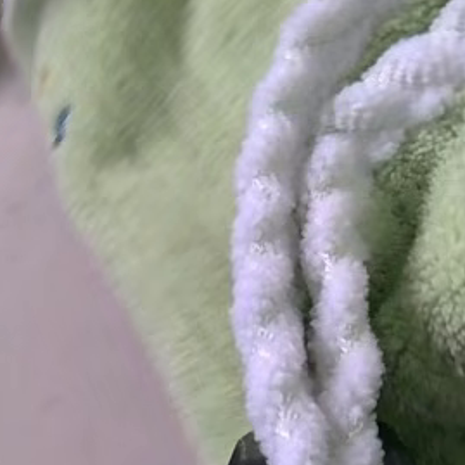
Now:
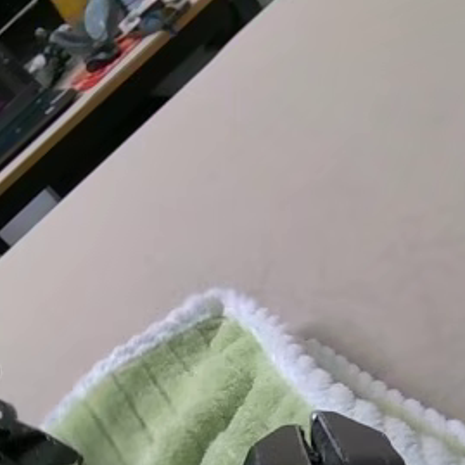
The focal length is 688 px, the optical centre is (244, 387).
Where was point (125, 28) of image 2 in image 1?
out of view
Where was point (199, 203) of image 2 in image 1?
out of view
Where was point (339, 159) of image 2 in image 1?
out of view
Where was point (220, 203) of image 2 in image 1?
out of view
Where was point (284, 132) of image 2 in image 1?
out of view
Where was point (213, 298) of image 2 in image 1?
out of view
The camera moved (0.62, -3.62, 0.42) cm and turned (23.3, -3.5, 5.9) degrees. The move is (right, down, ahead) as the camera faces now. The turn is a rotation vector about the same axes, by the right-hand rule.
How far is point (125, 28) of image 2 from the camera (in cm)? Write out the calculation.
In image 1: out of view, so can't triangulate
Depth ≈ 139.4 cm
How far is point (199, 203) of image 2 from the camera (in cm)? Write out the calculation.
In image 1: out of view, so can't triangulate
Depth ≈ 39.9 cm
